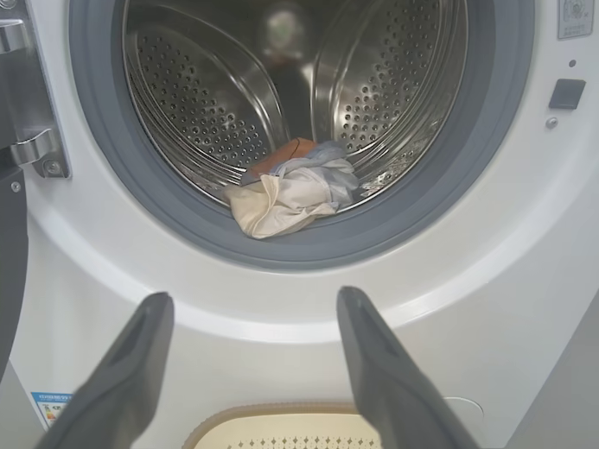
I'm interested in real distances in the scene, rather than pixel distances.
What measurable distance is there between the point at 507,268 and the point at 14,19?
1.450ft

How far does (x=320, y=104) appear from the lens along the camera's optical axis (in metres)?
0.677

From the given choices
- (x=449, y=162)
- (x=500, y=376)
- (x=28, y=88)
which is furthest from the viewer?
(x=500, y=376)

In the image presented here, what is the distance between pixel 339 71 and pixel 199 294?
0.427 meters

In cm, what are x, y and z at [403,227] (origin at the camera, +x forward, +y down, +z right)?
(38.7, 0.3, 9.3)

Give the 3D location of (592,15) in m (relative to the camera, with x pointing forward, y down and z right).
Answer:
(0.312, -0.147, 0.206)

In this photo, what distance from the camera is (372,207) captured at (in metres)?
0.417

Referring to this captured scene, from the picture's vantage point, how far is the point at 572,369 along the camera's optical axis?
2.355ft

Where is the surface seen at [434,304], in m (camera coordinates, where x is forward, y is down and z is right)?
(0.415, 0.079, 0.132)

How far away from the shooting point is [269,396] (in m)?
0.463

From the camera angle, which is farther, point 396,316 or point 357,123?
point 357,123

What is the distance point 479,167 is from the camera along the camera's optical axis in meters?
0.363

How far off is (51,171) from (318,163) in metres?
0.286

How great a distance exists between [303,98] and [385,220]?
1.163 feet

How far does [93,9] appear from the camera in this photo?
288 mm

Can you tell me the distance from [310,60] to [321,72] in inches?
0.93

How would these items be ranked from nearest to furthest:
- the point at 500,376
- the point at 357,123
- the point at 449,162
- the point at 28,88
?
the point at 28,88 < the point at 449,162 < the point at 500,376 < the point at 357,123

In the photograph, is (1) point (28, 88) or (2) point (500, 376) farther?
(2) point (500, 376)

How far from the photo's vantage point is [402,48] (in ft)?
2.160

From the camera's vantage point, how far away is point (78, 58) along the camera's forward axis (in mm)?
300

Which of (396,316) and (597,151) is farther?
(396,316)

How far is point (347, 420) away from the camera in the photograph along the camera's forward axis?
459 mm

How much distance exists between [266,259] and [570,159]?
10.60 inches
